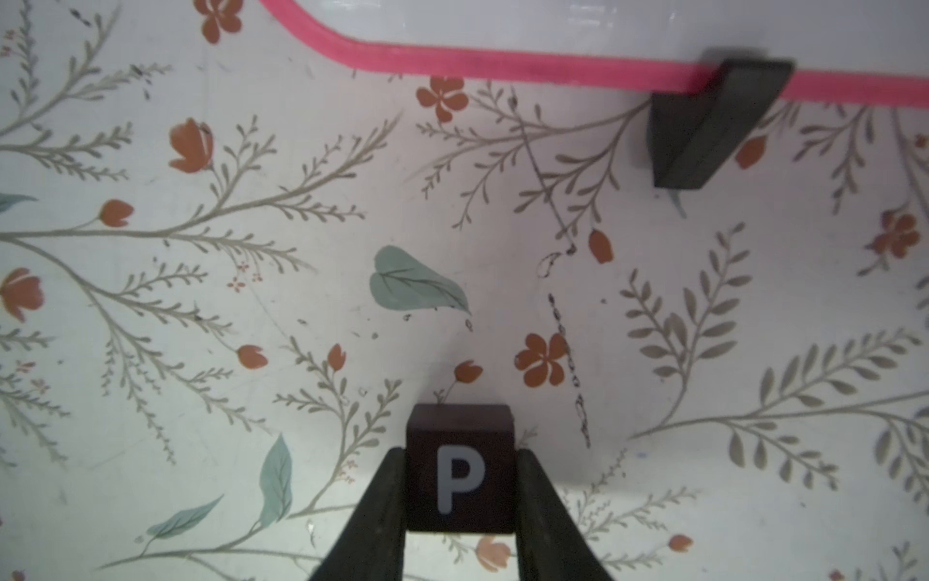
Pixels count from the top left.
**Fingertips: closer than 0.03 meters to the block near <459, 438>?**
yes

